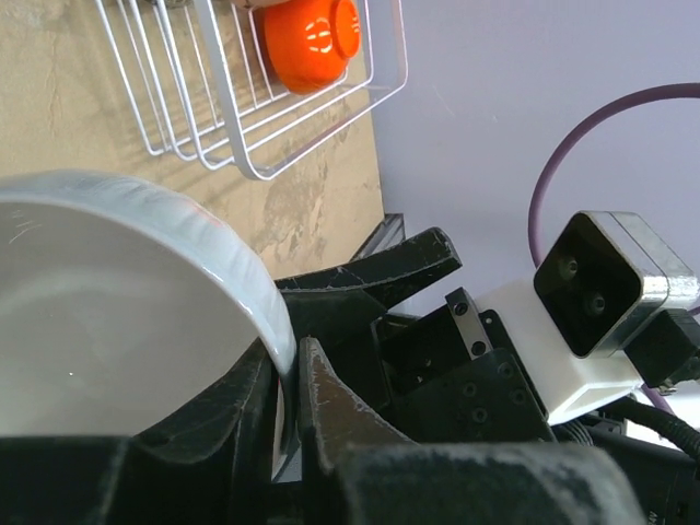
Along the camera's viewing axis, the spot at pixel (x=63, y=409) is 15.3 cm out.
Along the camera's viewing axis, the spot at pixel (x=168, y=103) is 36.1 cm out.
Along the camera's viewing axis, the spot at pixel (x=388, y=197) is 85.2 cm out.
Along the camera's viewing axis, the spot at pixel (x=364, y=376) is 20.8 cm out.
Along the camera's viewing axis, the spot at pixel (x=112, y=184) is 10.7 cm out.
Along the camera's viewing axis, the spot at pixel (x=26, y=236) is 12.4 cm out.
